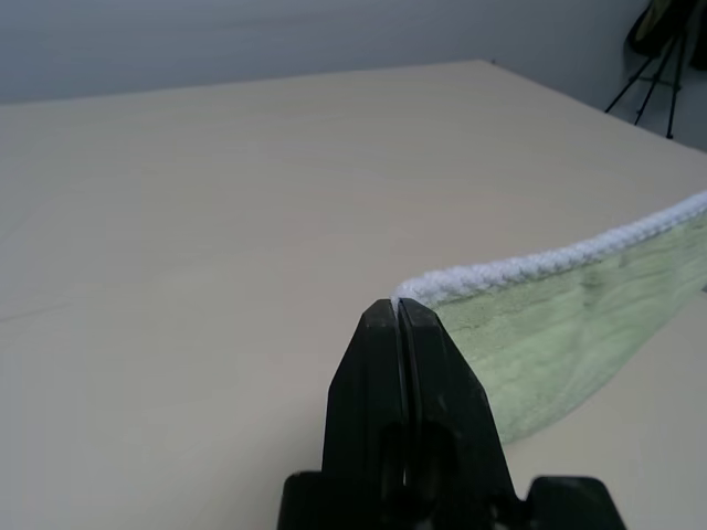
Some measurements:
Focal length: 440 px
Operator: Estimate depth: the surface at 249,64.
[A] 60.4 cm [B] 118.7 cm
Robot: B
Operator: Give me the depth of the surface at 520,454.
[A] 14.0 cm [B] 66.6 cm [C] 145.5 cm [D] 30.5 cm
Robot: D
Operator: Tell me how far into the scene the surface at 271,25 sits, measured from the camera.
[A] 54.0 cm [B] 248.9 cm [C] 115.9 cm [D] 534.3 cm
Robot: C
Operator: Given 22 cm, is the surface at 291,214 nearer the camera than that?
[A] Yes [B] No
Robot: B
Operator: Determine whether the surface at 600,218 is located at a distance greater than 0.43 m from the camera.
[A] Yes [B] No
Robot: A
